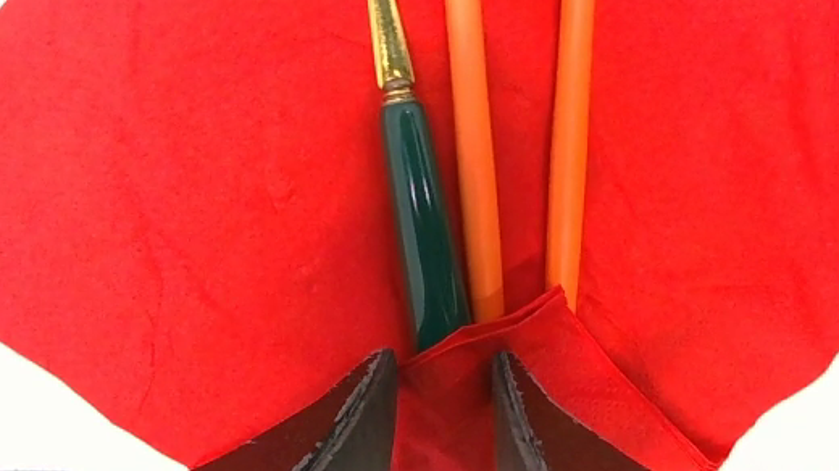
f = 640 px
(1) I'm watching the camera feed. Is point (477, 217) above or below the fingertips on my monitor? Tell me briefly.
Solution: In the 2D image, point (477, 217) is above the fingertips.
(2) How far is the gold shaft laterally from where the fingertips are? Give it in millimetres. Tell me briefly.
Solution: Around 11mm left.
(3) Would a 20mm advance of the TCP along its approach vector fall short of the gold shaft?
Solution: yep
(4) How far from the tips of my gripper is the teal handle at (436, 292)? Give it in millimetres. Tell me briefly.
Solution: The fingertips are 18mm from the teal handle.
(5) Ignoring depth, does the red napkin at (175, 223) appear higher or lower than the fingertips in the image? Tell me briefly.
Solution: The red napkin at (175, 223) is higher in the image.
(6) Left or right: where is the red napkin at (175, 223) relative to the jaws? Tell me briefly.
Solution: Going by the photo, left.
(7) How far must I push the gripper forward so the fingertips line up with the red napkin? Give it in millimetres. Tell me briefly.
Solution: About 18mm.
